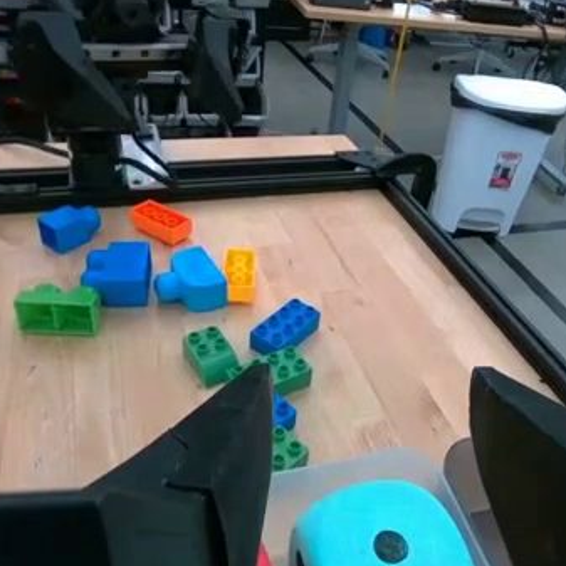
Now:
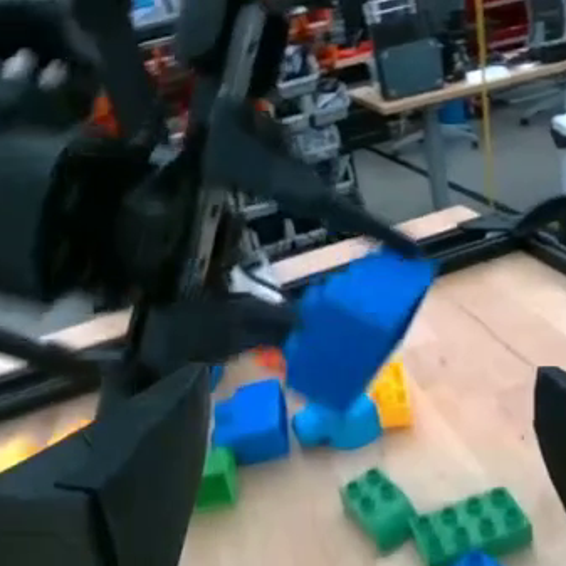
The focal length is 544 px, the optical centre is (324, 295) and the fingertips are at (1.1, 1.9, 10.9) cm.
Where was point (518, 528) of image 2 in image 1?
[302, 372]
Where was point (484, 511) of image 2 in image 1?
[281, 361]
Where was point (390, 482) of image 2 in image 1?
[224, 339]
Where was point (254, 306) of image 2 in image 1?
[140, 176]
